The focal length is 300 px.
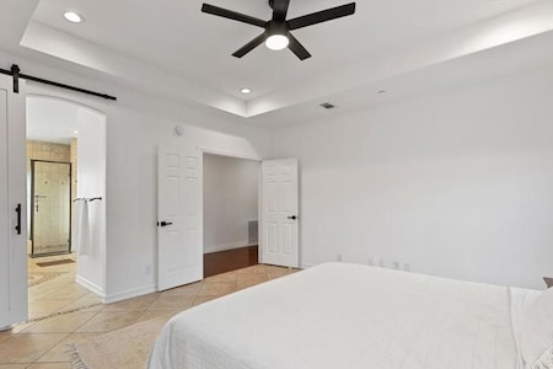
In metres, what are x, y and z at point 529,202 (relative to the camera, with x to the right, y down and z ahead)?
(2.74, 0.21, 3.53)

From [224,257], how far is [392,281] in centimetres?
463

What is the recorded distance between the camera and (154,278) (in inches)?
152

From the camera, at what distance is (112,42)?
3107 millimetres

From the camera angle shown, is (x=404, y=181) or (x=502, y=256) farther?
(x=404, y=181)

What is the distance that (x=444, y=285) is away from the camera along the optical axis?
2.08 meters

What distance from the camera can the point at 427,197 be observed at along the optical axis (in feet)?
13.5

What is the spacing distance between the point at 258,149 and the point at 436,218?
120 inches

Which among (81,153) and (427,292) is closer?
(427,292)

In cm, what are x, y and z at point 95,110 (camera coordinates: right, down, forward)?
(-214, -86, 342)

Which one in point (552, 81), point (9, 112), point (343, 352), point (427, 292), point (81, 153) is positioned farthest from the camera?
point (81, 153)

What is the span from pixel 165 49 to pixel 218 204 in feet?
14.4

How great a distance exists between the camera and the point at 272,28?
2.44 m

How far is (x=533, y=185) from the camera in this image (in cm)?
351

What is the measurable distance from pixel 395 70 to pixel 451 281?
232cm

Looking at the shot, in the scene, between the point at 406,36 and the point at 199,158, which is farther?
the point at 199,158

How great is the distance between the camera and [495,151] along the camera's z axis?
12.2 ft

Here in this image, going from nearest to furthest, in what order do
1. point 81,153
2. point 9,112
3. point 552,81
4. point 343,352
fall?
point 343,352 → point 9,112 → point 552,81 → point 81,153

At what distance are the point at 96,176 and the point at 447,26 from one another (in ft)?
13.8

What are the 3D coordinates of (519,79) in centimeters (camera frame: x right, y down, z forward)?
(263, -114, 361)

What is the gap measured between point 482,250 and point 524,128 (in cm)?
143

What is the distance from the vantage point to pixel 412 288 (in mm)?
2030

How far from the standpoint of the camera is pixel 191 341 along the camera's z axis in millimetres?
1330
